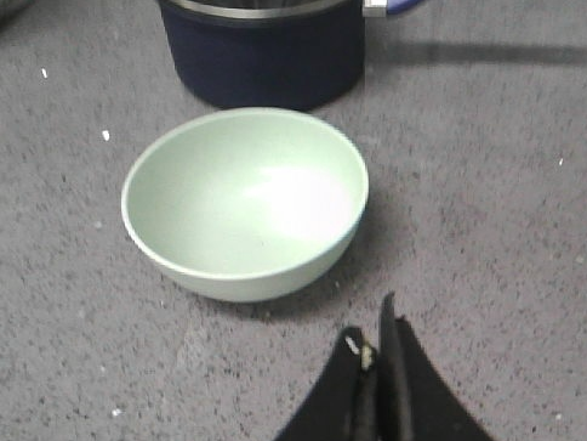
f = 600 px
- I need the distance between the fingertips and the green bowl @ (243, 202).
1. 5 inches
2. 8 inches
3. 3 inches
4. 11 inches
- 4
